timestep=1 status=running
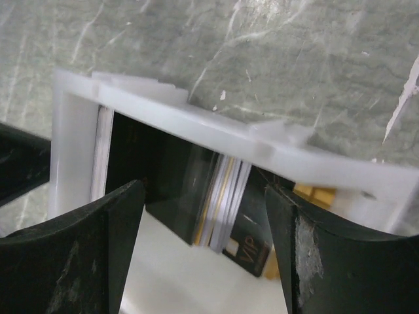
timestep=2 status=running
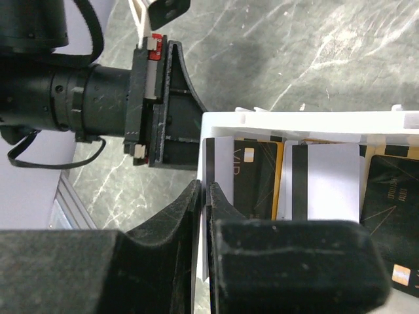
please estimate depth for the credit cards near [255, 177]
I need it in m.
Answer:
0.204
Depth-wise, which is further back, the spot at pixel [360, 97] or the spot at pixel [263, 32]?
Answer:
spot at pixel [263, 32]
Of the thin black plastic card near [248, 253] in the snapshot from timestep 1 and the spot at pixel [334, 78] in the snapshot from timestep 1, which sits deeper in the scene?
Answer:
thin black plastic card near [248, 253] in the snapshot from timestep 1
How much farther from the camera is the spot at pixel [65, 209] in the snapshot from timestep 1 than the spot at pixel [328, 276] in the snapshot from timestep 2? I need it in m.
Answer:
0.135
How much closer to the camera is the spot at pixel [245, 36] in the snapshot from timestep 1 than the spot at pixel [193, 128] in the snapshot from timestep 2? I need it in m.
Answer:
0.045
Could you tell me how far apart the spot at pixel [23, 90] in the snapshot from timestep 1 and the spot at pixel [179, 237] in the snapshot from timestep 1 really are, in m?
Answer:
0.284
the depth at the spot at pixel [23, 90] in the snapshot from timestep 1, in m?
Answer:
0.318
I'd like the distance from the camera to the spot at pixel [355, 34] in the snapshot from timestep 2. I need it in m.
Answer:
0.195
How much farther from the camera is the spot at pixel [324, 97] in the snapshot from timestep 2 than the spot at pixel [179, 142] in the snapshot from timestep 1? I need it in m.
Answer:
0.027
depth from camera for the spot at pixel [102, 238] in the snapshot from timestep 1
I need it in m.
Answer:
0.096
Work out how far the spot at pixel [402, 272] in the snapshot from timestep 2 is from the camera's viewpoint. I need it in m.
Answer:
0.164
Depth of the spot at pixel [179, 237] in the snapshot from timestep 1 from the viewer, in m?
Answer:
0.194
